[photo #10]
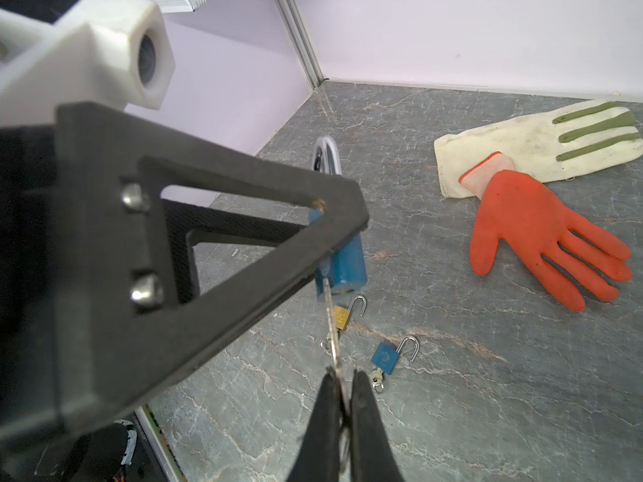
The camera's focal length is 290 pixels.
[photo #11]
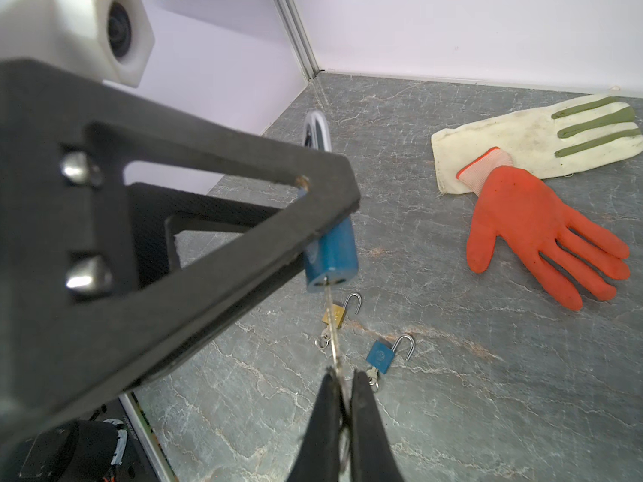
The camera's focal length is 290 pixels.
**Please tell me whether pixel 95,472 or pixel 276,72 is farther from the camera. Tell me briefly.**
My answer is pixel 276,72.

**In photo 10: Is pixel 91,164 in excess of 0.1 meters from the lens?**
No.

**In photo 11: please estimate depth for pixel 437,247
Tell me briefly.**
I'd estimate 0.372 meters.

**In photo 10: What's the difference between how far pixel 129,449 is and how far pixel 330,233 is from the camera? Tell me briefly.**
Something like 0.305 meters.

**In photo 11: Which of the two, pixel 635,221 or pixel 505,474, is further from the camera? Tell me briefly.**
Pixel 635,221, I'd say.

